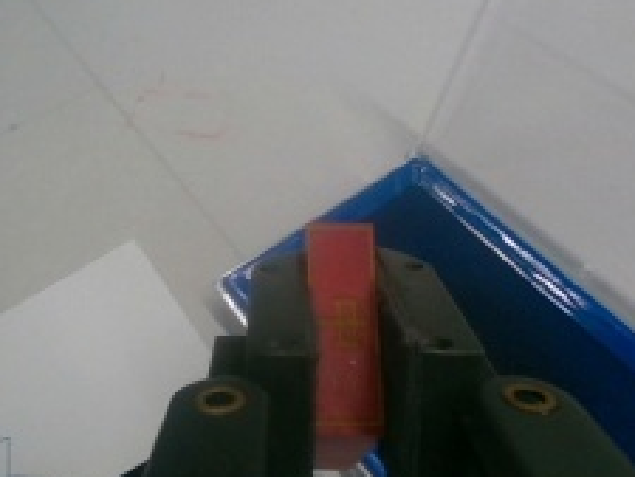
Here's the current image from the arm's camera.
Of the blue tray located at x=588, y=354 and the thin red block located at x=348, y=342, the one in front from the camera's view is the thin red block.
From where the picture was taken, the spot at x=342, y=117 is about 25 centimetres away.
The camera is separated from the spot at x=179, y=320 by 20 centimetres.
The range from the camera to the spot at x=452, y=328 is 8 centimetres.
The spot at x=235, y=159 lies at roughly 24 centimetres from the camera.
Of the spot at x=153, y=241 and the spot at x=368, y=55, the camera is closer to the spot at x=153, y=241.
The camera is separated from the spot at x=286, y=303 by 9 centimetres.
